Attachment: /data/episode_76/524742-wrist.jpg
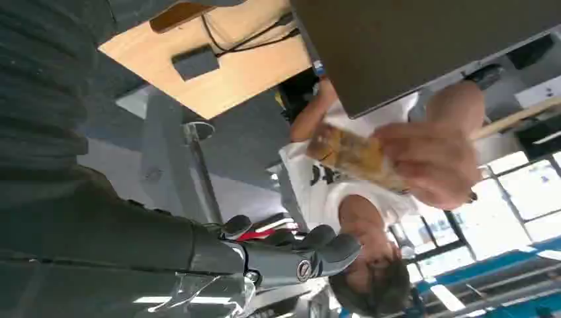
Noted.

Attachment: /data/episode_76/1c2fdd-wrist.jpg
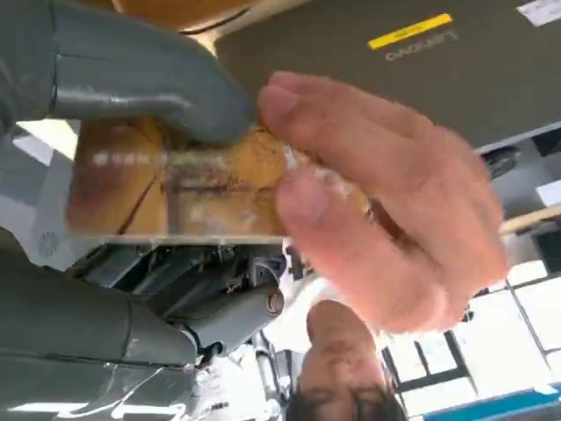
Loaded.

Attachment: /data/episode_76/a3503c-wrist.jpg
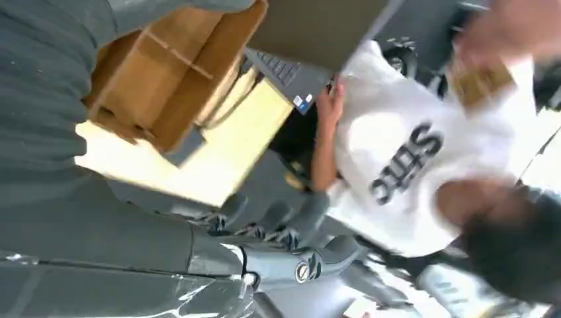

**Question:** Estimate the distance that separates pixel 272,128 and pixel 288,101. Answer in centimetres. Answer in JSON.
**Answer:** {"answer_cm": 7.2}

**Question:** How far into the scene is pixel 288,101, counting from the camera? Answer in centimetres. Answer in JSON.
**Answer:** {"answer_cm": 62.7}

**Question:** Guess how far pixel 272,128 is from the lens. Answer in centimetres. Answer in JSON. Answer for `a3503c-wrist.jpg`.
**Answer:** {"answer_cm": 65.3}

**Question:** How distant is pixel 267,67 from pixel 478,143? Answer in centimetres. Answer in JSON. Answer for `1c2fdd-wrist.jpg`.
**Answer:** {"answer_cm": 20.7}

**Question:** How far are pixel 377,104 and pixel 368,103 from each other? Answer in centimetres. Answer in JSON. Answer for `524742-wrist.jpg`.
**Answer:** {"answer_cm": 0.9}

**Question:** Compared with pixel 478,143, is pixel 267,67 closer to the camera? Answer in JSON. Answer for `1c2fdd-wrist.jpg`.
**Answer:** {"answer": false}

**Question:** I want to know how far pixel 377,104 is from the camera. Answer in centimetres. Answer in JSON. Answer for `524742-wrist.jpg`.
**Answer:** {"answer_cm": 29.3}

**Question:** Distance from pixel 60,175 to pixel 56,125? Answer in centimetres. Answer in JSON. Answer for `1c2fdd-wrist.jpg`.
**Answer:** {"answer_cm": 116.3}

